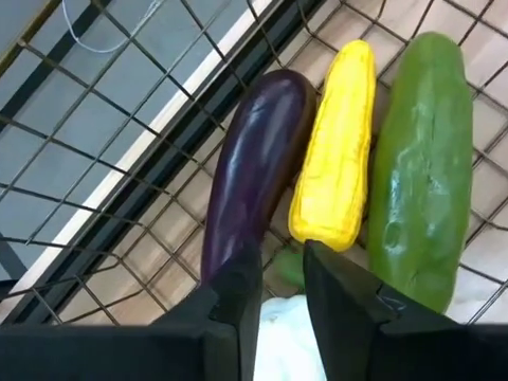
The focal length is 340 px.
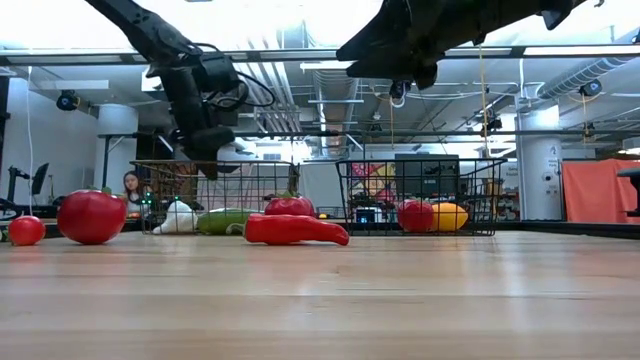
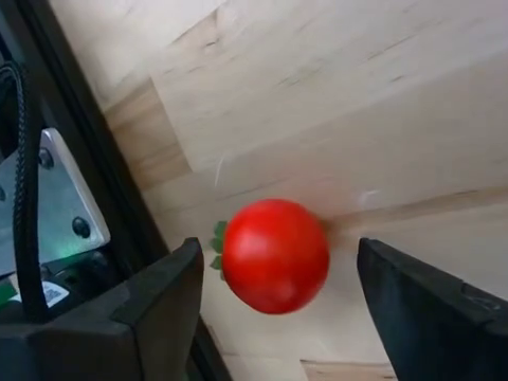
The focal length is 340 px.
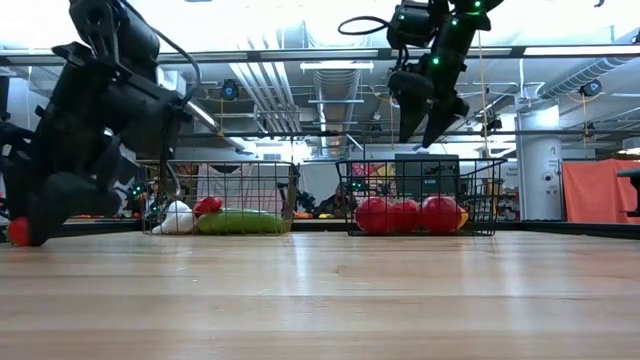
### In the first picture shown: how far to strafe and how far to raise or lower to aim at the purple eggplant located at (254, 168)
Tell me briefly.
0.9 cm left and 0.5 cm up, then it's aligned.

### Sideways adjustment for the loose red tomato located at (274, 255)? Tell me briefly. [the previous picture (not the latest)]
Maybe 0.4 cm left.

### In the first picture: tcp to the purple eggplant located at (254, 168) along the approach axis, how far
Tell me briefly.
Roughly 8.0 cm.

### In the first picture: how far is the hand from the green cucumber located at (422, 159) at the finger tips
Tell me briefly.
Around 9.5 cm to the green cucumber located at (422, 159).

